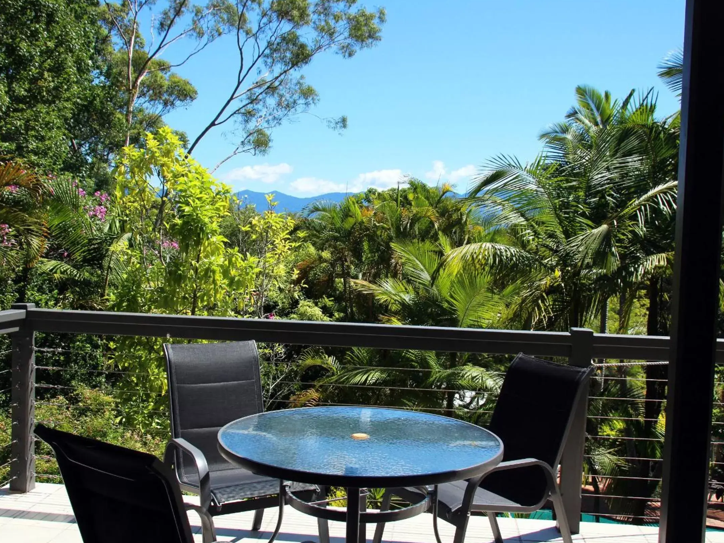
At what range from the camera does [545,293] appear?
1144 cm

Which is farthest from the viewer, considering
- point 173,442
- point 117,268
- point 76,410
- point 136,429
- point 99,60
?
point 99,60

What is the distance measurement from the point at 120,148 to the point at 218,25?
5.29 meters

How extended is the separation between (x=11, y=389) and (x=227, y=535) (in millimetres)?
1498

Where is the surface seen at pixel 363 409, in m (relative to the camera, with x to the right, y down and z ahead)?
(0.01, 0.60, 3.01)

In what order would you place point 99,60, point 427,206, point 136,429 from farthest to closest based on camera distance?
point 99,60 → point 427,206 → point 136,429

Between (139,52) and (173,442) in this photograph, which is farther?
(139,52)

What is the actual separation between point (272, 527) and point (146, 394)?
483cm

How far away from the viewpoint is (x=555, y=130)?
15.1m

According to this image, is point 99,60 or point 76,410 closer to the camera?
point 76,410

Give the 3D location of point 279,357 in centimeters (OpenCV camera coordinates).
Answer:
(-167, 174, 1397)

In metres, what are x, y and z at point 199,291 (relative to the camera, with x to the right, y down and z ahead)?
(-1.74, 0.21, 7.37)

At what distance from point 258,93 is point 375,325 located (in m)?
19.6

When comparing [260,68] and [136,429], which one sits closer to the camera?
[136,429]

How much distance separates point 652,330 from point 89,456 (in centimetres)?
1201

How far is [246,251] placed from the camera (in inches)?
625

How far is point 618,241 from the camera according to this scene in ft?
36.7

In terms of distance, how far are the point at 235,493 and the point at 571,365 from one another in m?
1.58

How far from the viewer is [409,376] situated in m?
11.3

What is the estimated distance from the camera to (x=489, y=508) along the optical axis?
2.61 m

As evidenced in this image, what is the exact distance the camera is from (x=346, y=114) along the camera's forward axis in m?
25.9

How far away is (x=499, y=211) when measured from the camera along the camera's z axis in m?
12.3

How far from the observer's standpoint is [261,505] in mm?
2751
